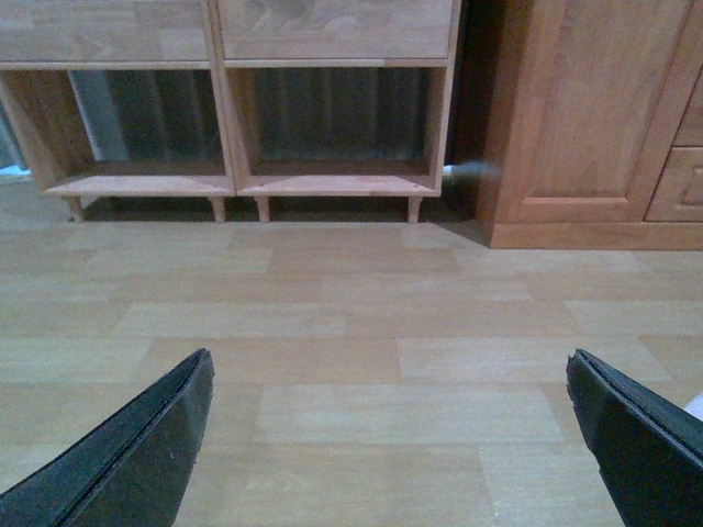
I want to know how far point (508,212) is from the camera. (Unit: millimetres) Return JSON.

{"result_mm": 1220}

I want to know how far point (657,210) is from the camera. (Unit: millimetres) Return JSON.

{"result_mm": 1208}

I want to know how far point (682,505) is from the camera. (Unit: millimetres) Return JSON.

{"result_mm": 71}

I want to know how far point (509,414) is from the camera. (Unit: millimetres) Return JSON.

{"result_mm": 732}

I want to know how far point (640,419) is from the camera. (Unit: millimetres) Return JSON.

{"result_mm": 78}

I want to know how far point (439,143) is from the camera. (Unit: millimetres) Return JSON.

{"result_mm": 1260}

